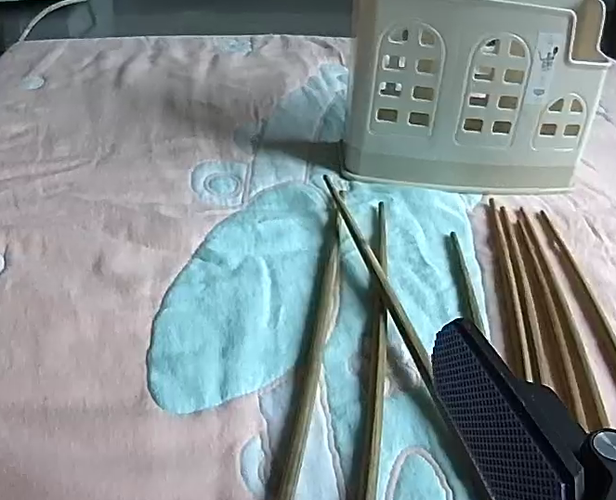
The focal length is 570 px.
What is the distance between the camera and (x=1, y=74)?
1.686 ft

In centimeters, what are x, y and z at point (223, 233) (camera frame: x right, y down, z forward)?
(-5.2, -1.0, 35.3)

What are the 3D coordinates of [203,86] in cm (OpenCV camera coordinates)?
(-9.6, -15.3, 51.5)

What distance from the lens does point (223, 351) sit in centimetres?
28.8

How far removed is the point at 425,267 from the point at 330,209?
8.0 centimetres

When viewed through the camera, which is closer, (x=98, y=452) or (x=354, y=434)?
(x=98, y=452)

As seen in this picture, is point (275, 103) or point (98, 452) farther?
point (275, 103)

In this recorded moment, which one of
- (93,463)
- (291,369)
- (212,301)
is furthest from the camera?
(212,301)

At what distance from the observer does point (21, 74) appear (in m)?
0.52

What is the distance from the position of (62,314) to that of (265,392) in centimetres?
11.7

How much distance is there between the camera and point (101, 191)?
0.38 m

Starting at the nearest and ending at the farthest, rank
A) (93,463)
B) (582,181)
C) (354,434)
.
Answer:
(93,463)
(354,434)
(582,181)

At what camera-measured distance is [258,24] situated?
701 mm

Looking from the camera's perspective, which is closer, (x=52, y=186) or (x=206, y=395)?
(x=206, y=395)

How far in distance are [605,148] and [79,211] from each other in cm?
46.3

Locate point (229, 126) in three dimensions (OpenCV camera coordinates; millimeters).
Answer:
(-64, -102, 462)

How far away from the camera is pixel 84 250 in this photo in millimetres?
331

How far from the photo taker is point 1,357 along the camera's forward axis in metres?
0.26

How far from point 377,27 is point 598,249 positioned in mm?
221

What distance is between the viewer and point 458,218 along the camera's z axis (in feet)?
1.28

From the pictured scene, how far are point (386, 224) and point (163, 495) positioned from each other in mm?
227

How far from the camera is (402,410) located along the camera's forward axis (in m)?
0.27

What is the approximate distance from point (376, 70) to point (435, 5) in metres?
0.06
